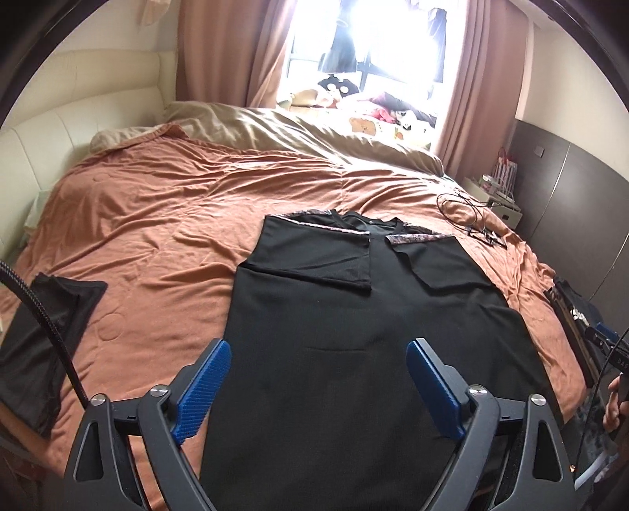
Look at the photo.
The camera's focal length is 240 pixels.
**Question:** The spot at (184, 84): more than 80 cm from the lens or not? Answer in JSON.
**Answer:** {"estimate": true}

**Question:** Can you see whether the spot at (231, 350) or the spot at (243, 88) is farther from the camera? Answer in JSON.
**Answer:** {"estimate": "spot at (243, 88)"}

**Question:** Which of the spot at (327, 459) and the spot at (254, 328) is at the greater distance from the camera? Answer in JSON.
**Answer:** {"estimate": "spot at (254, 328)"}

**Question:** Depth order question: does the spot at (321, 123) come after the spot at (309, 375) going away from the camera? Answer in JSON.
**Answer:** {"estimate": true}

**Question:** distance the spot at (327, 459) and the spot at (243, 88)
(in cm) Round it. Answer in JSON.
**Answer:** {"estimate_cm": 169}

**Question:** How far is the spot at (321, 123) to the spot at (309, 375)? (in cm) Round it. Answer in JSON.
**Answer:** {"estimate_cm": 120}

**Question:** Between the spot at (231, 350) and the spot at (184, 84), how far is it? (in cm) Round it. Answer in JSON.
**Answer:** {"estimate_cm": 165}

